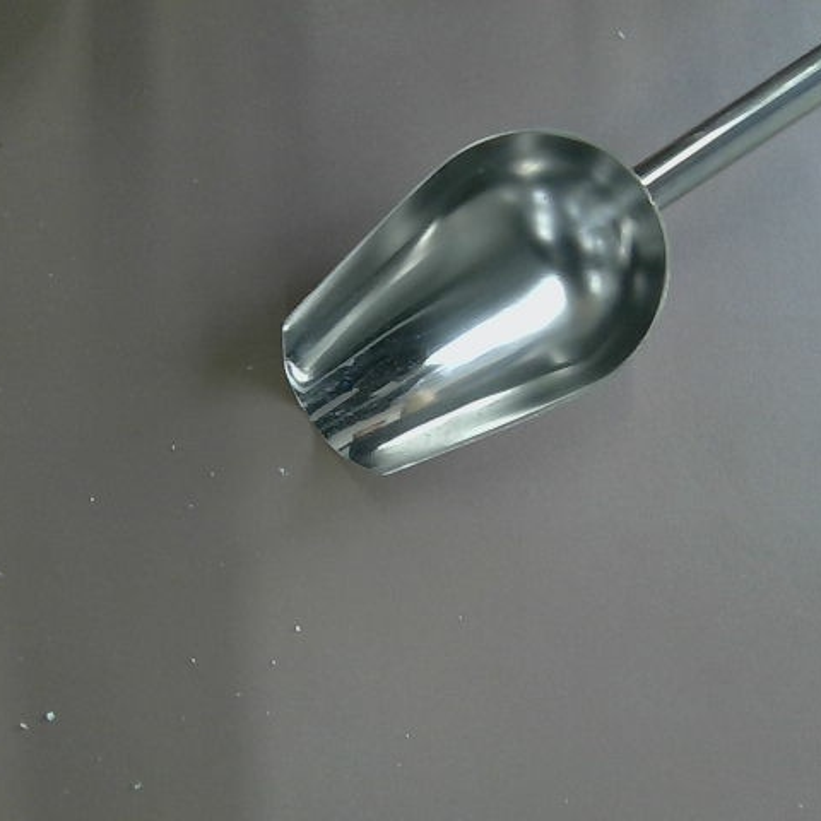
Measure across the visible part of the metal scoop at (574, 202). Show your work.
Physical span ≈ 8.2 cm
Endpoints: (519, 131), (657, 309)
Apparent span = √((657 - 519)² + (309 - 131)²) = 225 px
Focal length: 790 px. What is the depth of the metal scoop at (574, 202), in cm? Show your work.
Distance = focal length · physical span / apparent span = 790 · 8.2 / 225 = 28.8 cm
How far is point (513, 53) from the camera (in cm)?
32.0
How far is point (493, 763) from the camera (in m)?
0.318
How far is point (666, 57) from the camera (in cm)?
32.3
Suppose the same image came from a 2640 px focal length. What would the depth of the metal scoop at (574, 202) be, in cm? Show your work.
Distance = focal length · physical span / apparent span = 2640 · 8.2 / 225 = 96.2 cm
